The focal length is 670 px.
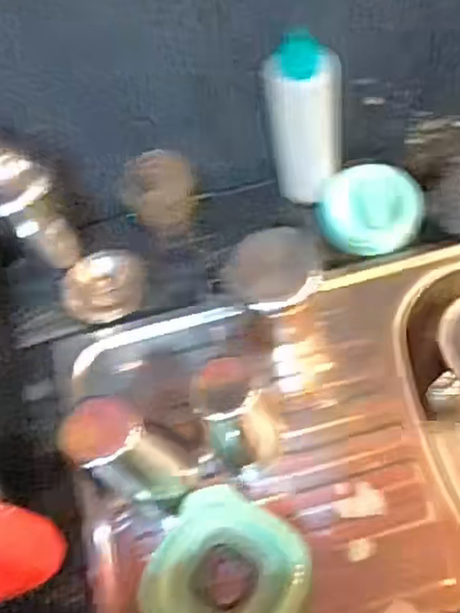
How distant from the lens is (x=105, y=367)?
2.482 ft

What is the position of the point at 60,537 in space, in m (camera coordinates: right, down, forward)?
(-0.153, 0.213, 0.626)

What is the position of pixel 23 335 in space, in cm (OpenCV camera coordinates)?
(-21.5, 3.5, 76.1)

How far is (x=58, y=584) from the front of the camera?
2.085ft

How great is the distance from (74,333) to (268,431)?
24.0 cm

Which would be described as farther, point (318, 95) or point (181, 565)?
point (318, 95)

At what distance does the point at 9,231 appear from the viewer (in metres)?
0.766

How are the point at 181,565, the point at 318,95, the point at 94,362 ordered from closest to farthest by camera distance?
1. the point at 181,565
2. the point at 318,95
3. the point at 94,362

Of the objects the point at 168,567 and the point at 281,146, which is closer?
the point at 168,567

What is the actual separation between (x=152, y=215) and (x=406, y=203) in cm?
27.6

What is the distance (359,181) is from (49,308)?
1.207ft

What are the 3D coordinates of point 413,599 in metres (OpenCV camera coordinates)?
(0.167, 0.270, 0.578)

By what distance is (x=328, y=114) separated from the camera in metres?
0.700

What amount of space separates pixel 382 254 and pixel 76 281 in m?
0.338

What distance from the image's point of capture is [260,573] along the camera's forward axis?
1.874 feet

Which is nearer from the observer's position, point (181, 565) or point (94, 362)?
point (181, 565)

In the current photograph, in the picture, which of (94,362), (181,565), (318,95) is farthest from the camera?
(94,362)

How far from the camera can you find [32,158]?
0.673 meters

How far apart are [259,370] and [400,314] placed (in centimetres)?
16.9

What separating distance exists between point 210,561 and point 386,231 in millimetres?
405

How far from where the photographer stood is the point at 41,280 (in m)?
0.785

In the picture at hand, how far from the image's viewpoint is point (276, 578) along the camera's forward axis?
1.873 feet

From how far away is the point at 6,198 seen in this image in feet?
2.243
